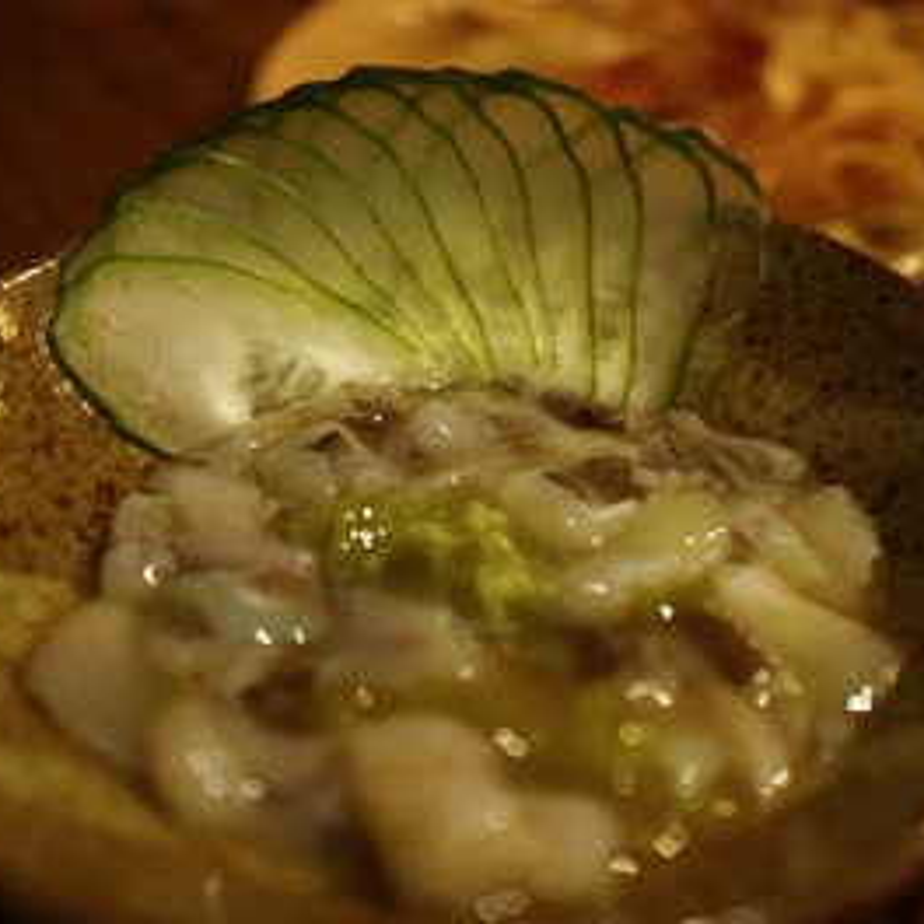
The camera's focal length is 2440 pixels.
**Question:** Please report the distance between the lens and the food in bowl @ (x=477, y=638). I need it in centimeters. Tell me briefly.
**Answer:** 25.8 cm.

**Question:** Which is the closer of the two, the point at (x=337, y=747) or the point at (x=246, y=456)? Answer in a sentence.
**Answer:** I'd say the point at (x=337, y=747).

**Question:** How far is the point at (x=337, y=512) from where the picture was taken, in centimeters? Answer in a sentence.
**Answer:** It's roughly 27.0 cm from the lens.

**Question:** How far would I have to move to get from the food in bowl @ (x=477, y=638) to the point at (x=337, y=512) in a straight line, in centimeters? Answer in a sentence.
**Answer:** I get 2.4 cm.

